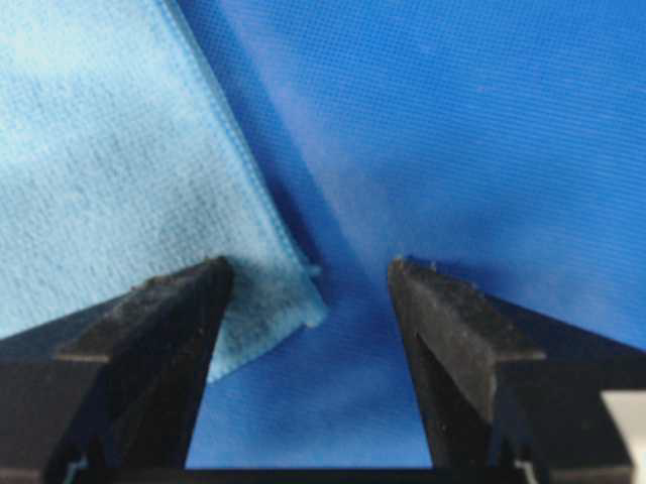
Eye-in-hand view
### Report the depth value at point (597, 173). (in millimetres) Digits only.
163

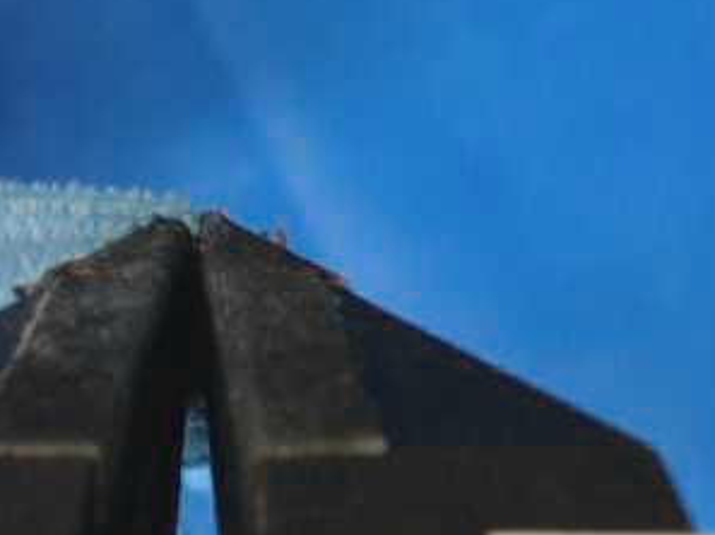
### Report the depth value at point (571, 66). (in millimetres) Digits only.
348

